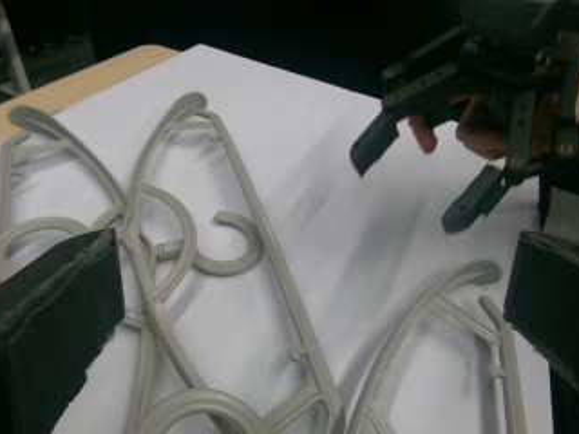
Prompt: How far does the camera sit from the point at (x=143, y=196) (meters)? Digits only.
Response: 0.344

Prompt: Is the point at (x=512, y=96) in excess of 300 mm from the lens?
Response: No.

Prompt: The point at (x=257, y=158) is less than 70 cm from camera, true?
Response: Yes.

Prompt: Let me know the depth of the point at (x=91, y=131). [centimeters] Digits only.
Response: 40.6

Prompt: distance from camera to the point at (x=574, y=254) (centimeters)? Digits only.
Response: 7.6

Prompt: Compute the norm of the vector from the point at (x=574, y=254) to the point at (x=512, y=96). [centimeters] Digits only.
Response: 18.4

